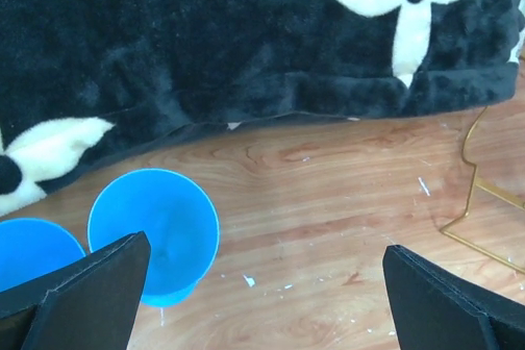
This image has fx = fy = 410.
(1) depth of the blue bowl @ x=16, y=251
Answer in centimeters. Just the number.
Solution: 26.6
